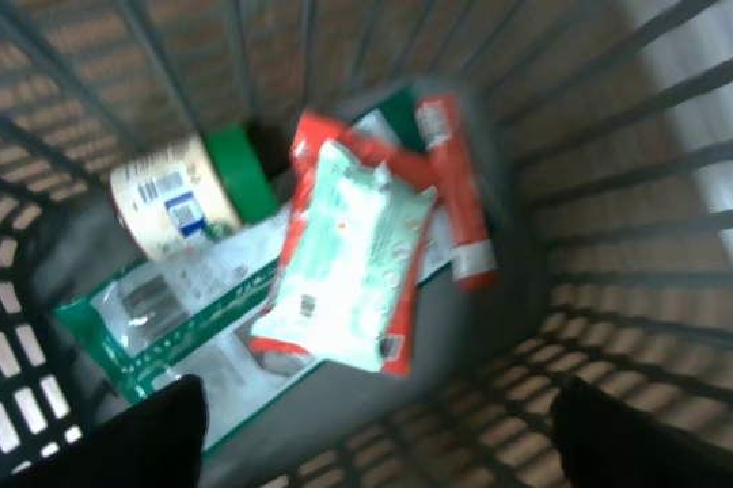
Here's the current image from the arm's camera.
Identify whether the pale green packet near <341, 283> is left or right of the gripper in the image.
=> To center on the pale green packet near <341, 283>, the arm must translate left.
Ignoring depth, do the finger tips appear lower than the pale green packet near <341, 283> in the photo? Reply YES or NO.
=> YES.
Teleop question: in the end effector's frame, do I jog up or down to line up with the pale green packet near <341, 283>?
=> In the end effector's frame, pointing straight at the pale green packet near <341, 283> requires the gripper to move down.
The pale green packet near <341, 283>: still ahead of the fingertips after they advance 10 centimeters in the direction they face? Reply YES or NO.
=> YES
